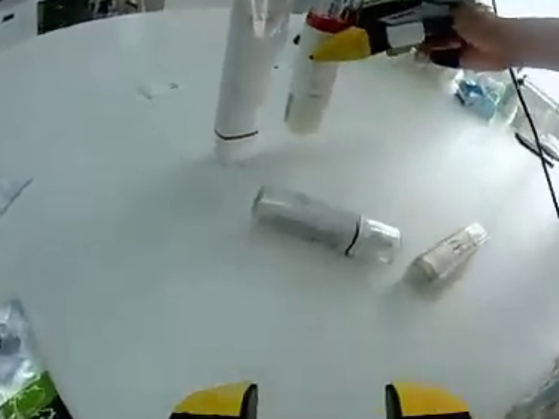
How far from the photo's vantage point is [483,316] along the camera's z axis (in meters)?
0.23

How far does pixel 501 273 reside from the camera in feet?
0.92

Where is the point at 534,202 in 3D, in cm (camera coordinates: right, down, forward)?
(47.3, -2.7, 45.0)

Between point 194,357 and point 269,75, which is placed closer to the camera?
point 194,357

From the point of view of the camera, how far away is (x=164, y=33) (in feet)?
1.92

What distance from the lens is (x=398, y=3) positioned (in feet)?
0.83

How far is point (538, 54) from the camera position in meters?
0.20

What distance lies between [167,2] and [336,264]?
2639mm

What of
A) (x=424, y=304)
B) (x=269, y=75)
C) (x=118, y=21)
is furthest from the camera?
(x=118, y=21)

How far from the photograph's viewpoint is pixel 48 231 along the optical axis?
202 mm

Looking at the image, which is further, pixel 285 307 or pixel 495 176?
pixel 495 176

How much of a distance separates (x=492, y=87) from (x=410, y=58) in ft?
0.98

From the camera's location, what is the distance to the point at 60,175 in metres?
0.24

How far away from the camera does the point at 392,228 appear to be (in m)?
0.25

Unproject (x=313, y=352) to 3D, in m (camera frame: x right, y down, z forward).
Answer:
(0.021, 0.091, 0.186)

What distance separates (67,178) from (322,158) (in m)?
0.27

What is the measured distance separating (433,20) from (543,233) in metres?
0.39

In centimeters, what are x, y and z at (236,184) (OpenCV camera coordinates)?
(-3.9, -2.3, 28.3)

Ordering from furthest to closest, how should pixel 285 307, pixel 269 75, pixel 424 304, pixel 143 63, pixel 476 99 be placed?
pixel 476 99, pixel 143 63, pixel 269 75, pixel 424 304, pixel 285 307

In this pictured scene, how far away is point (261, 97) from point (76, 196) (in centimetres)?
18.3

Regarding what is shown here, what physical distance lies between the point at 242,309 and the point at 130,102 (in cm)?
30.3

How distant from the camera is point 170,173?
0.902ft

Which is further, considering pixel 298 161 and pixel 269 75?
pixel 298 161
